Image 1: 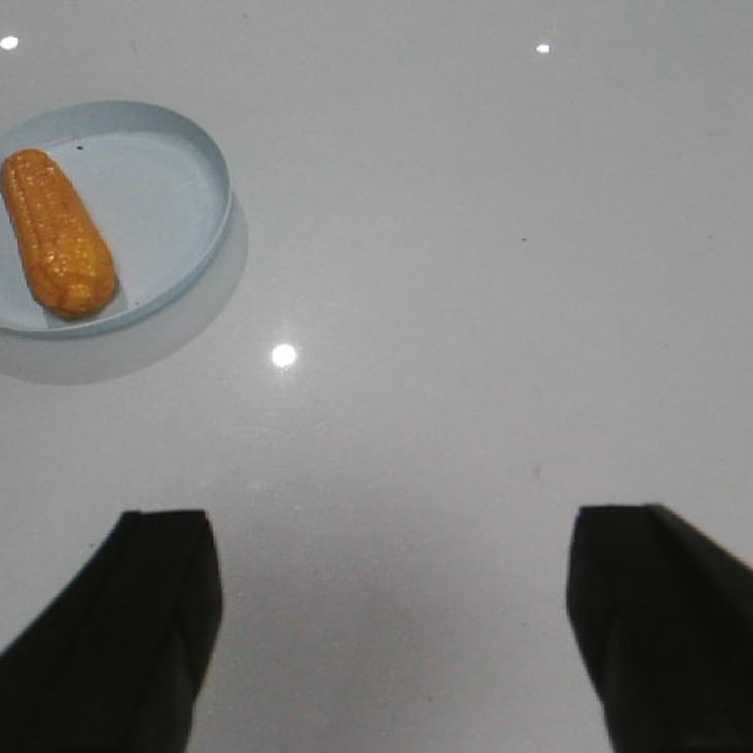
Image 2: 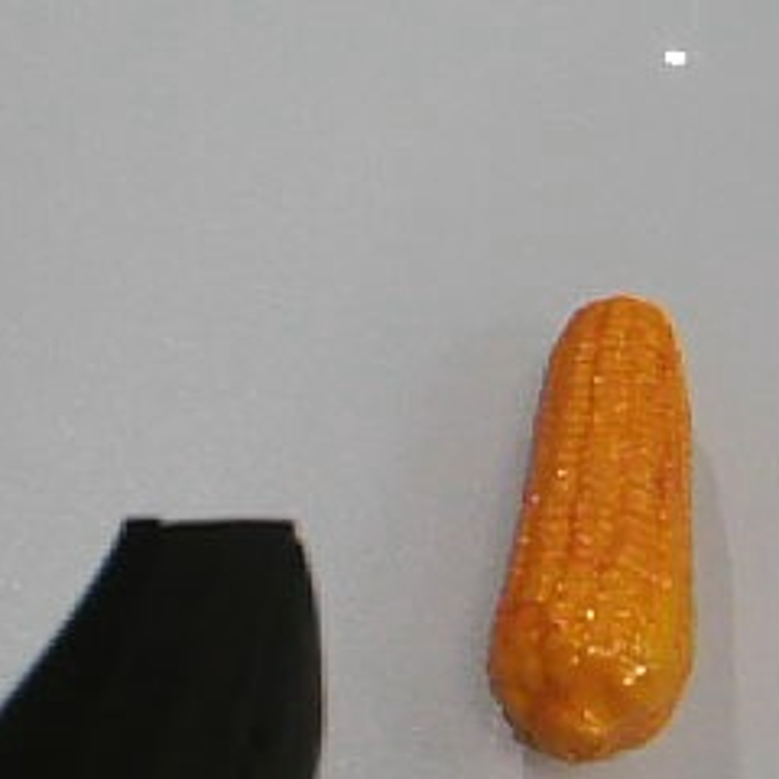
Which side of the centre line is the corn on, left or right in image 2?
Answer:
Right.
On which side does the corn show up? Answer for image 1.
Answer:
Left.
